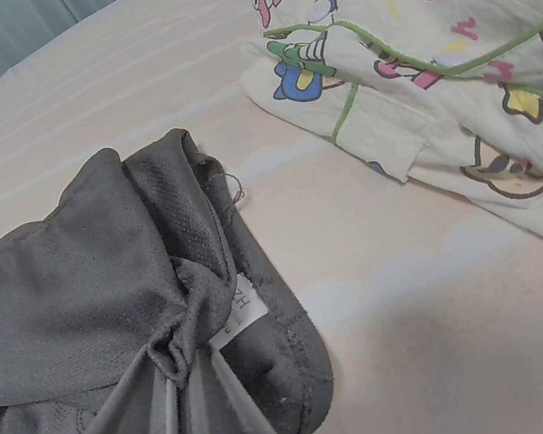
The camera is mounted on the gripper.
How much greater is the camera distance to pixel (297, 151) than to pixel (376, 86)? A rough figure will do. around 32 mm
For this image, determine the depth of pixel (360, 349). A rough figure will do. around 93 mm
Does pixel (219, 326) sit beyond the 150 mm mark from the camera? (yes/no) no
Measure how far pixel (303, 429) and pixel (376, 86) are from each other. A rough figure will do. around 121 mm
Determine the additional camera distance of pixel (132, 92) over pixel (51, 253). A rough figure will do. around 125 mm
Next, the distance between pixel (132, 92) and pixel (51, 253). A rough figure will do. around 186 mm
